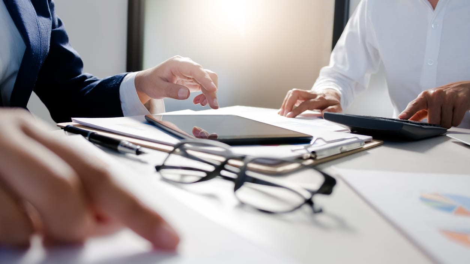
Any idea how far the point at (150,217) is from the black tablet at (225,129)? [mm]
234
farther from camera: the metal clipboard clip at (328,147) than the black calculator? Yes or no?
no
Estimate the camera's range to the eyeglasses. [mm]
288
Has the black tablet got more than 1000 mm of space between it and the camera? Yes or no?
no
Report the point-to-point distance between the clipboard at (169,148) and the eyeglasses at (246,175). [mm]
107
Based on this photo, what's the distance between the black pen at (107,141) and the point at (46,191)? [mm]
172
What's the depth to the clipboard? [mm]
365
What's the depth of the point at (201,151) in this frame? [mm]
332
